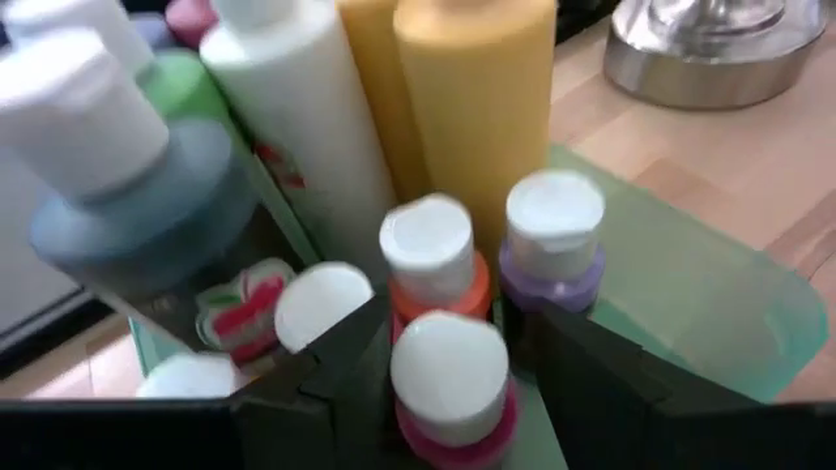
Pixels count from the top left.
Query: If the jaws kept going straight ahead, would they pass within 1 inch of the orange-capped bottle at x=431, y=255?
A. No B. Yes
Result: B
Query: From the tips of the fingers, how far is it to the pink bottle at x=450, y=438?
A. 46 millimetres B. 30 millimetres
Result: B
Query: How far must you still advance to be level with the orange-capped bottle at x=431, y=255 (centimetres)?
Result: 0.9 centimetres
